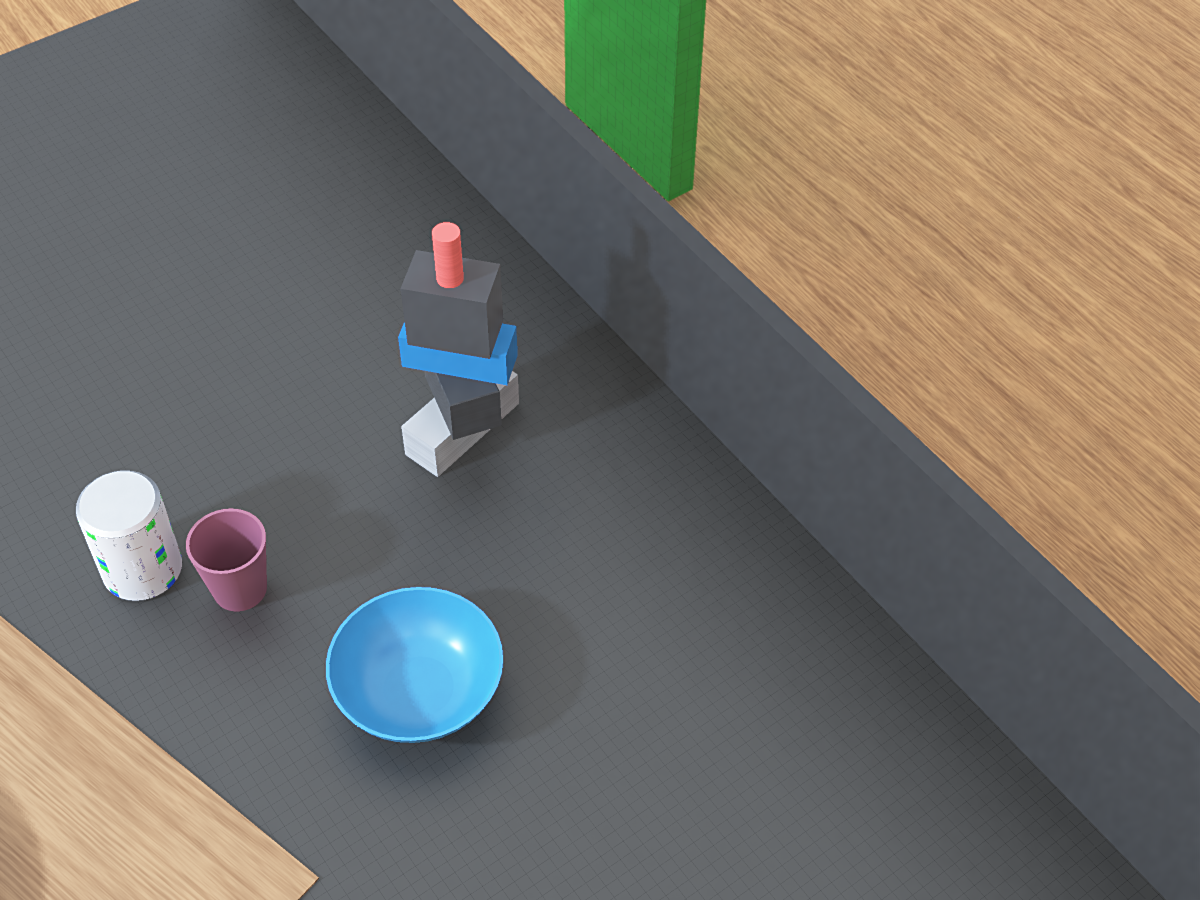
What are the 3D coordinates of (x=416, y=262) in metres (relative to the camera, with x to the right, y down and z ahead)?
(-0.167, -0.170, 1.512)

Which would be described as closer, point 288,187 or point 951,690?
point 951,690

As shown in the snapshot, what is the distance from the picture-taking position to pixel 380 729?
144.1 cm

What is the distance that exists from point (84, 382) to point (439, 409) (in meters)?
0.379

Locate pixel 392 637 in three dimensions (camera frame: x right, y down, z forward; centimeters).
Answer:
(-18.7, 16.9, 150.5)

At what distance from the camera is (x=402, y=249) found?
1.823m

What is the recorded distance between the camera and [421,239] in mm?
1833

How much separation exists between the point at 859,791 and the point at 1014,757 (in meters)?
0.142

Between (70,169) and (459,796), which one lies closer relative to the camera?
(459,796)

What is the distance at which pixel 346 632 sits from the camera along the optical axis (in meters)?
1.475

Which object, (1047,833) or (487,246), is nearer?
(1047,833)

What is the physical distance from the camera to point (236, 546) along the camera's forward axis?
5.057ft

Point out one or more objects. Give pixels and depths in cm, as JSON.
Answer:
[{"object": "bowl", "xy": [414, 664], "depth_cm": 149.8}, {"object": "can", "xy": [129, 535], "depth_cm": 146.0}]

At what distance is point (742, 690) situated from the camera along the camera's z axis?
148.9 centimetres

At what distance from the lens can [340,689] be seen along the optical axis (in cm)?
145.0

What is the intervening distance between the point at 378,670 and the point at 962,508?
21.04 inches

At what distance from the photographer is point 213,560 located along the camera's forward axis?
5.041 feet

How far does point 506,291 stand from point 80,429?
1.513 ft
